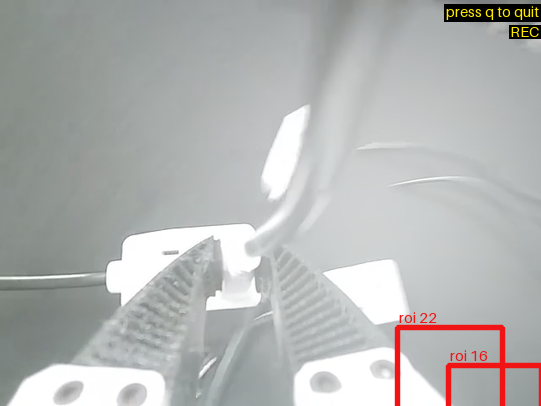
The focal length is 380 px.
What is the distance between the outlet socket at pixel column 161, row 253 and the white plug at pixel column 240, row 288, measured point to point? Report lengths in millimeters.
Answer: 34 mm
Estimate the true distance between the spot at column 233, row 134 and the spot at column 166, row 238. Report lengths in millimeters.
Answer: 114 mm
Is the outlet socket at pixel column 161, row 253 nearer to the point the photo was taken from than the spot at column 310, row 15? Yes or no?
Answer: yes
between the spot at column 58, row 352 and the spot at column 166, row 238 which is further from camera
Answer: the spot at column 58, row 352
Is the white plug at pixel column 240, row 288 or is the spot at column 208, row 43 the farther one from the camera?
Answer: the spot at column 208, row 43
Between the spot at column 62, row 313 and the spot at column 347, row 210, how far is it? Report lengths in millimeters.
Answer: 159 mm
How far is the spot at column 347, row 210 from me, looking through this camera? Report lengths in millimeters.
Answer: 221 mm
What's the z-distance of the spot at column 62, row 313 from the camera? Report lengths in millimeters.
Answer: 193 mm
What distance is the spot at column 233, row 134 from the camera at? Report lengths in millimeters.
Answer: 242 mm
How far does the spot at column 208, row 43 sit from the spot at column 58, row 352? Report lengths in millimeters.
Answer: 212 mm
